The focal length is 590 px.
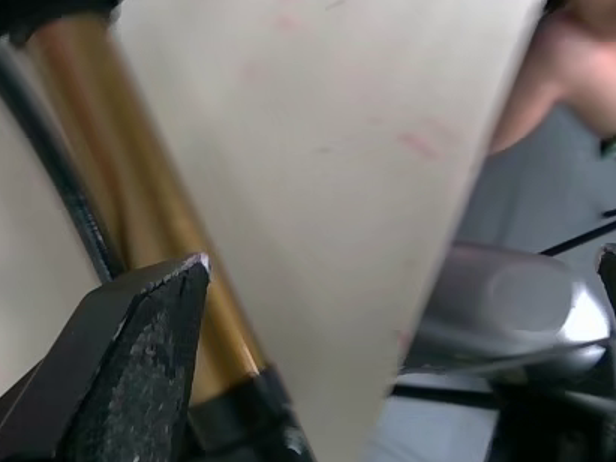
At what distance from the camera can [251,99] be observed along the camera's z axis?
24.3 centimetres

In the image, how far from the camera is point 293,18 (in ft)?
0.871

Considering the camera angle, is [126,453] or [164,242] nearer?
[126,453]

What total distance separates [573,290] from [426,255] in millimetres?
207

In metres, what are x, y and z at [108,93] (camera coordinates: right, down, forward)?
(-0.063, -0.044, 0.188)

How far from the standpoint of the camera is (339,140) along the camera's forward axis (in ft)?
0.849

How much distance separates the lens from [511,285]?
40.9 cm

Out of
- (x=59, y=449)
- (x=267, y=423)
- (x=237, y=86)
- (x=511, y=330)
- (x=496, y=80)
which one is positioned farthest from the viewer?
(x=511, y=330)

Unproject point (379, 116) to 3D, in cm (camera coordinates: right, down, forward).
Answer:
(3.4, -5.4, 27.4)

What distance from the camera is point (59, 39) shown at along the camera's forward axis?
188mm

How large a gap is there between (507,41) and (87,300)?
322 millimetres

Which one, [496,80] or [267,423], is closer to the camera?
[267,423]

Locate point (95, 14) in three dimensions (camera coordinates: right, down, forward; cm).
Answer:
(-7.1, -7.2, 19.5)

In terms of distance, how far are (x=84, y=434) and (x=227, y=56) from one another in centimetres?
20.4

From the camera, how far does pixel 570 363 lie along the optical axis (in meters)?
0.399

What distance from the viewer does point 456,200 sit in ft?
0.928

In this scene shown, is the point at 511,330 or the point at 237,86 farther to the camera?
the point at 511,330

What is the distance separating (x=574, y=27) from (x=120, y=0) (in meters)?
0.845

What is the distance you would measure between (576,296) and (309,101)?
27.0 centimetres

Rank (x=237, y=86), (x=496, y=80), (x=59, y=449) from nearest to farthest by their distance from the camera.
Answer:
(x=59, y=449) → (x=237, y=86) → (x=496, y=80)

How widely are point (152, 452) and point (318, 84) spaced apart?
20.9cm

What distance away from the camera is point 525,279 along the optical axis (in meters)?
0.411

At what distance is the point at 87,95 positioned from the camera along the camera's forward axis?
18.7cm
